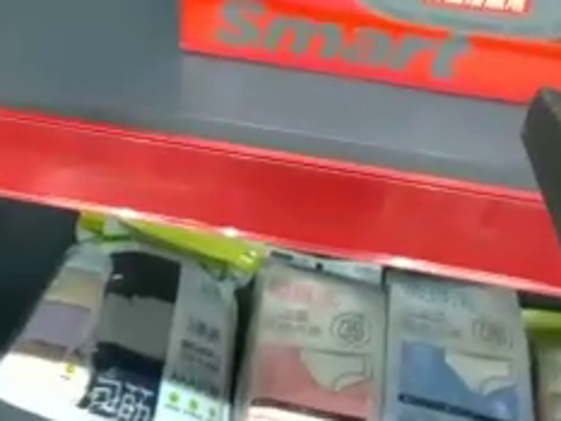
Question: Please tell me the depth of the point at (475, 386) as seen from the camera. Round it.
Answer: 28 in.

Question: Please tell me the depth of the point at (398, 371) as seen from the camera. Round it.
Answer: 28 in.

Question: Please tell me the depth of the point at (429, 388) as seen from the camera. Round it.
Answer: 28 in.

